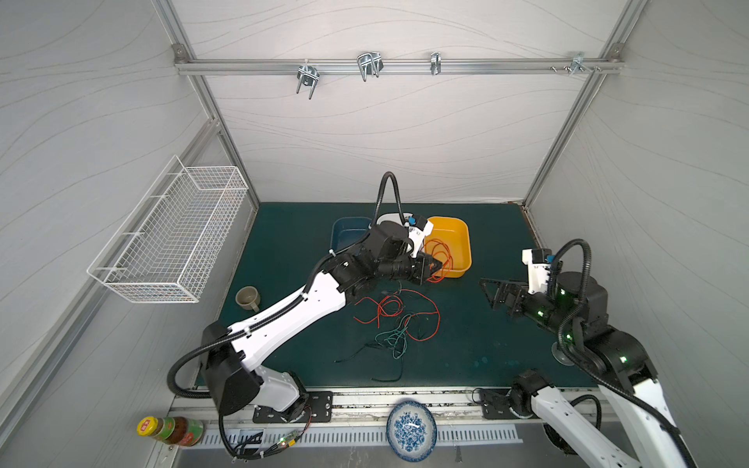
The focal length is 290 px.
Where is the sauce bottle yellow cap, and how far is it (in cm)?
(177, 430), 61.9 cm
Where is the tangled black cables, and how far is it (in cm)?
(376, 343), 85.5 cm
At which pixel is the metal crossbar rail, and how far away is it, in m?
(182, 65), 0.778 m
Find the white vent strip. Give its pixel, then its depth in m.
(286, 437), 0.692 m
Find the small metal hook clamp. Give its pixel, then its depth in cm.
(435, 66), 79.5 cm
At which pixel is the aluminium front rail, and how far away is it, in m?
(347, 405), 0.761 m
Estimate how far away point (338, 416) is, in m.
0.740
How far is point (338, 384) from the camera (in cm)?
82.5
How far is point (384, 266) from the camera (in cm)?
52.4
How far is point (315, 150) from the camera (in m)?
1.060
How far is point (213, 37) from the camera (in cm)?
79.2
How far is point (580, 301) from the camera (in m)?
0.443
